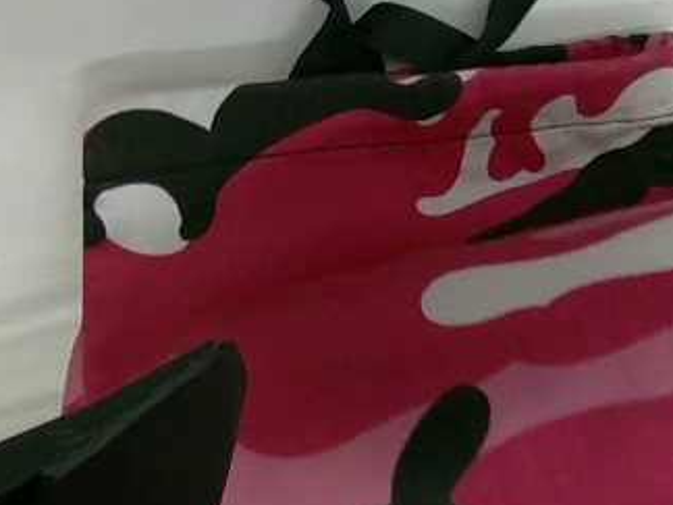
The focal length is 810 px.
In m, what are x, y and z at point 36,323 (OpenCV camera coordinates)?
(-0.111, 0.027, 0.325)

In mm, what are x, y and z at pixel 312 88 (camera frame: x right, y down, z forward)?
(-6, -47, 238)

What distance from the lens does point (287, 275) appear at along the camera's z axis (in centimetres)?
25.1

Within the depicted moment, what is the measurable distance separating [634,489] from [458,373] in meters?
0.049

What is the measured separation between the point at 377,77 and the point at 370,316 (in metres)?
0.071

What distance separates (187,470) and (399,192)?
0.457 ft

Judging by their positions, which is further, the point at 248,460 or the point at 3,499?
the point at 248,460

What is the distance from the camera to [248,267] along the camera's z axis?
0.831ft

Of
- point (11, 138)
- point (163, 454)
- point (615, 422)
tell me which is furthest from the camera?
point (11, 138)

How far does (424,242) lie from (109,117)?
100 mm

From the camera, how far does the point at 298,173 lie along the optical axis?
25.1 cm

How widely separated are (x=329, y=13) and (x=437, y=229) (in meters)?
0.072

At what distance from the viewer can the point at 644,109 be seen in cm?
22.7

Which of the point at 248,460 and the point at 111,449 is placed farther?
the point at 248,460

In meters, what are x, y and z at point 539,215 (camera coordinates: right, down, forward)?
(0.063, -0.012, 0.246)

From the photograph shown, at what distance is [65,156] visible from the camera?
0.285m

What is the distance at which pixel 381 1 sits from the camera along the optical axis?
0.777ft

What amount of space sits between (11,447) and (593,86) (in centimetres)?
17.6

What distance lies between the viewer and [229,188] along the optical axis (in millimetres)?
253

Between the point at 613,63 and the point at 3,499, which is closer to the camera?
the point at 3,499

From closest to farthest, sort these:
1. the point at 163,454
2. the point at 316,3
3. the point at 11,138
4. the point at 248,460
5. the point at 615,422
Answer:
1. the point at 163,454
2. the point at 615,422
3. the point at 248,460
4. the point at 316,3
5. the point at 11,138

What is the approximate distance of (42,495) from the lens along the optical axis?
0.089 meters

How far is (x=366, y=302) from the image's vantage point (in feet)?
0.690
